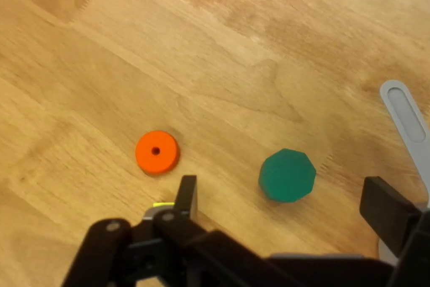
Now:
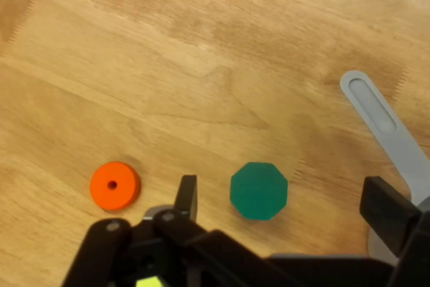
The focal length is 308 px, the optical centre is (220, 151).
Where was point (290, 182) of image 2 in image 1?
[316, 173]
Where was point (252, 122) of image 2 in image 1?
[289, 115]
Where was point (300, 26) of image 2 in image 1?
[347, 33]
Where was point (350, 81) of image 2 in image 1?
[390, 89]
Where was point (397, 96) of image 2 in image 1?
[429, 112]
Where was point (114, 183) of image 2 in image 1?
[157, 150]
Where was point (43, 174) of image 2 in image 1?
[95, 132]
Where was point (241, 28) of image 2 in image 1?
[292, 27]
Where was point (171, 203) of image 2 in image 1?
[205, 176]
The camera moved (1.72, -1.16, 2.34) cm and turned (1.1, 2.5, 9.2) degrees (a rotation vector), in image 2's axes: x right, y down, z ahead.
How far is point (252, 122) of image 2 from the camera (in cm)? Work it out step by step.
Same point in image 1: (289, 115)
Lens distortion: small
Without the rotation = (289, 115) rotated by (-1.1, -2.5, -9.2) degrees = (269, 112)
Parallax in x = 269 - 252 = 17 px
Pixels from centre = 269 - 220 = 49 px
Depth = (focal length × move right - pixels from centre × move ahead) / parallax = (308 × 1.72 - 49 × 2.34) / 17 = (529.76 - 114.66) / 17 = 415.1 / 17 = 24.4 cm
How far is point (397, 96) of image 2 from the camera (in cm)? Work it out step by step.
Same point in image 1: (429, 112)
Lens distortion: small
Without the rotation = (429, 112) rotated by (-1.1, -2.5, -9.2) degrees = (401, 88)
Parallax in y = 88 - 96 = -8 px, too small to triangulate
Estimated depth ≈ 24.7 cm
